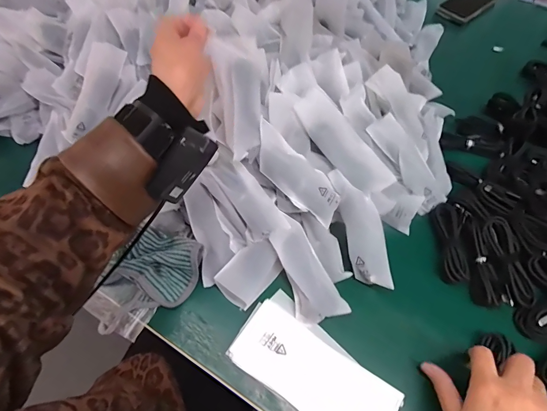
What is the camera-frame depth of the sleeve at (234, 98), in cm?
38.1
